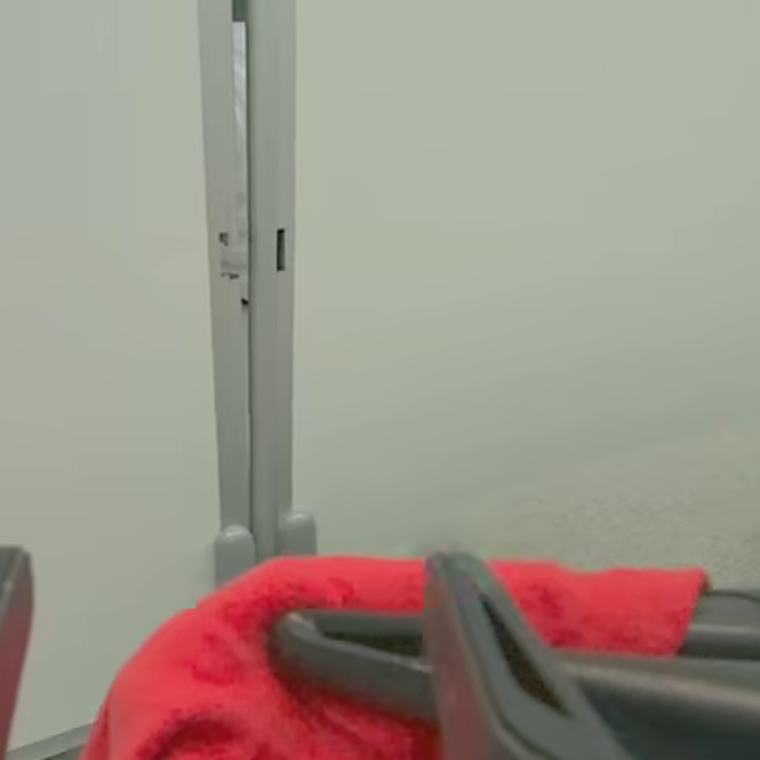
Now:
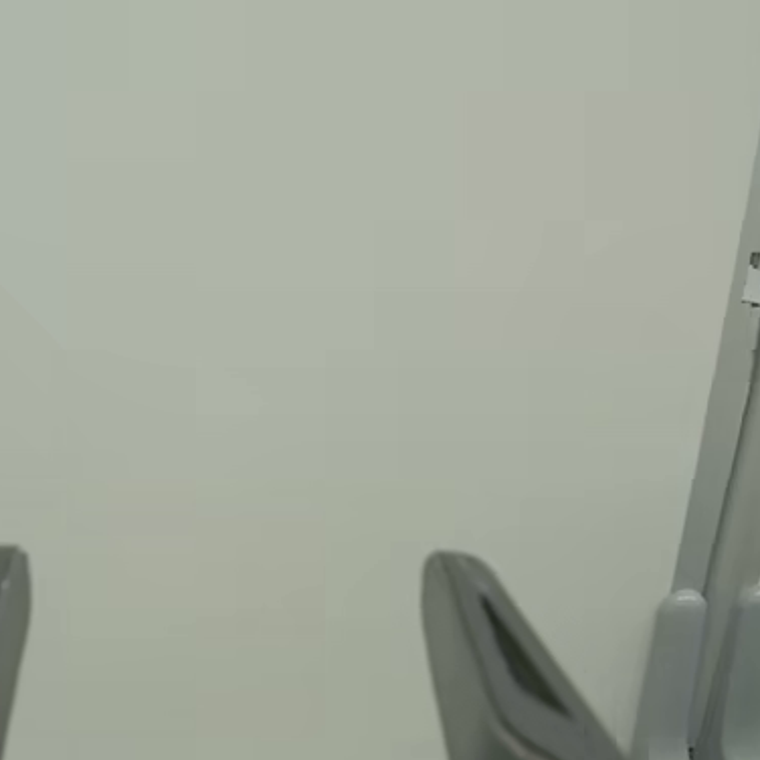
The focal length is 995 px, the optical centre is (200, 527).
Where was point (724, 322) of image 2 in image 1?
[210, 295]
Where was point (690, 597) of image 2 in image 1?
[237, 531]
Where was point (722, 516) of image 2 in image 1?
[247, 460]
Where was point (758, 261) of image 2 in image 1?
[227, 240]
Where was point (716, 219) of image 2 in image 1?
[182, 206]
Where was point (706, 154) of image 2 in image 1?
[161, 150]
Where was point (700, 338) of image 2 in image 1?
[192, 311]
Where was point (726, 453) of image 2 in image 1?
[238, 406]
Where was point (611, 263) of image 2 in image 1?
[100, 255]
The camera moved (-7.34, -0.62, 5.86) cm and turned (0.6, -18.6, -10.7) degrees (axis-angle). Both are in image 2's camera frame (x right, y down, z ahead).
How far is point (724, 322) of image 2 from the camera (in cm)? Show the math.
Match in image 1: (210, 295)
Lens distortion: small
Without the rotation = (210, 295) rotated by (-0.6, 18.6, 10.7) degrees = (590, 329)
Disparity in x = 590 − 724 = -134 px
Pixels from centre = 590 − 200 = 390 px
Depth = (focal length × move right − pixels from centre × move ahead) ÷ disparity = (995 × (-7.34) − 390 × 5.86) ÷ (-134) = (-7303.3 − 2285.4) ÷ (-134) = -9588.7 ÷ (-134) = 71.6 cm
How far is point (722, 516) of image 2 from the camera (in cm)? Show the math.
Match in image 1: (247, 460)
Lens distortion: small
Without the rotation = (247, 460) rotated by (-0.6, 18.6, 10.7) degrees = (598, 508)
Disparity in x = 598 − 722 = -124 px
Pixels from centre = 598 − 200 = 398 px
Depth = (focal length × move right − pixels from centre × move ahead) ÷ disparity = (995 × (-7.34) − 398 × 5.86) ÷ (-124) = (-7303.3 − 2332.28) ÷ (-124) = -9635.58 ÷ (-124) = 77.7 cm
